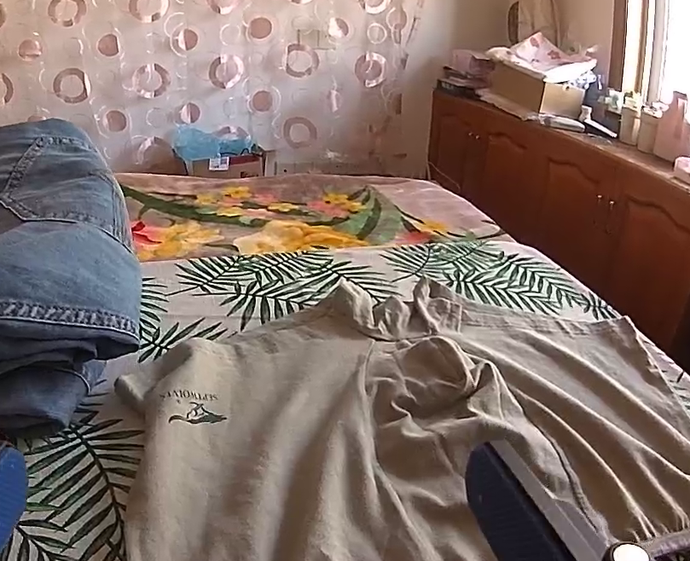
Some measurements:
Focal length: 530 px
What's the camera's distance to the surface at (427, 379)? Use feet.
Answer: 1.1
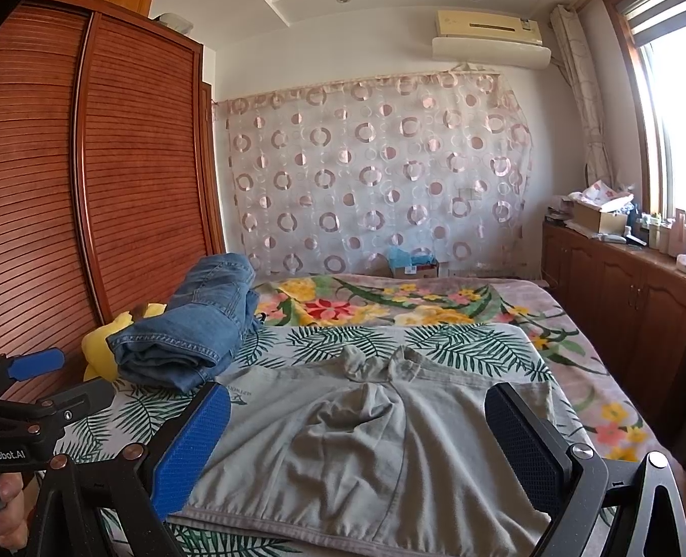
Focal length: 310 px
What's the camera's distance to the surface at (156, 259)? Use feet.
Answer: 3.7
